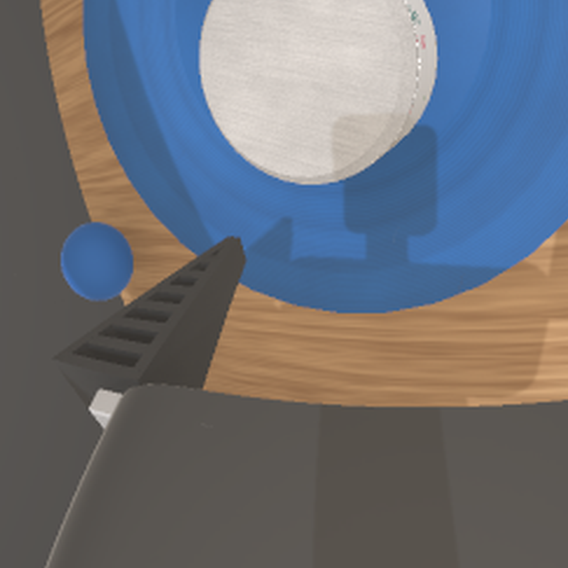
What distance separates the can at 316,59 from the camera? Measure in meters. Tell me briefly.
Roughly 0.130 metres from the viewpoint.

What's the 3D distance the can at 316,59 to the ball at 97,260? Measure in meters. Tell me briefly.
Looks like 0.188 metres.

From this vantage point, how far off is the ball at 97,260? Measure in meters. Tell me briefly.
About 0.261 metres.

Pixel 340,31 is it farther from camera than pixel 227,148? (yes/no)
no

